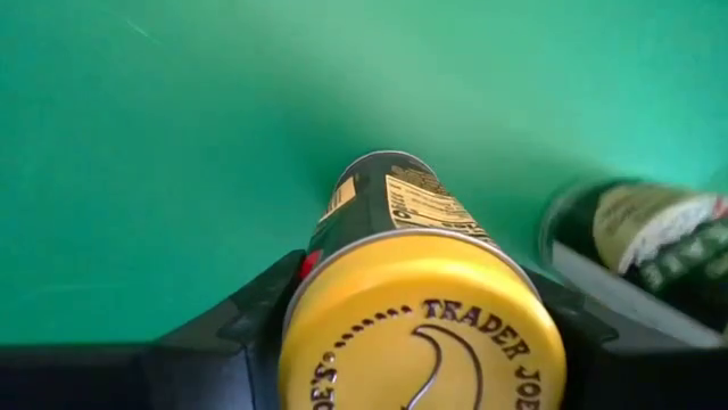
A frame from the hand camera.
Operator: Give the lateral move that would center the gripper on the dark label at [370, 208]. Reply in plain English.
Robot: The left/right displacement of the dark label at [370, 208] relative to the tool tip is 1 centimetre to the left.
Operator: is it lined up with the dark-labelled jar at [637, 244] within 5 centimetres or not
Robot: no
